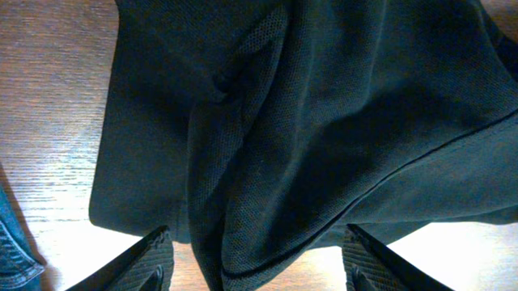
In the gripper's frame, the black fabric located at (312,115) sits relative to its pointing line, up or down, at 3 cm up.
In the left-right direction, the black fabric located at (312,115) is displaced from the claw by 3 cm right.
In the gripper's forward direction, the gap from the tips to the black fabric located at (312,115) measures 6 cm.
